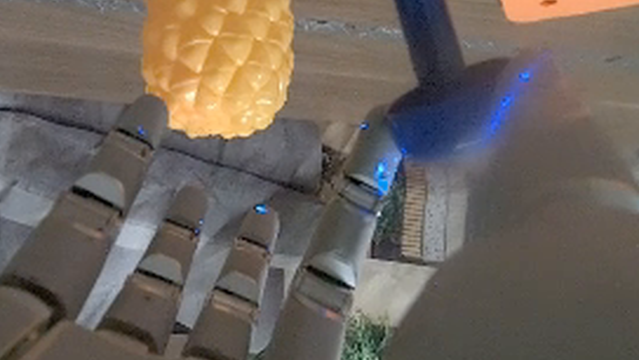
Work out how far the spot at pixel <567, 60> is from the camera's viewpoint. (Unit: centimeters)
About 47.1 cm.
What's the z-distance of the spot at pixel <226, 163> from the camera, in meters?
0.639 m.
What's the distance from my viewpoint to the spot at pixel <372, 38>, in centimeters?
42.0 cm.
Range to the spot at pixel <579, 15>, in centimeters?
The depth is 38.6 cm.
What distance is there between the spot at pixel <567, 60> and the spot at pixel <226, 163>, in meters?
Around 0.364 m.
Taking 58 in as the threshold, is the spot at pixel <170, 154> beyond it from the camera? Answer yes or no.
no
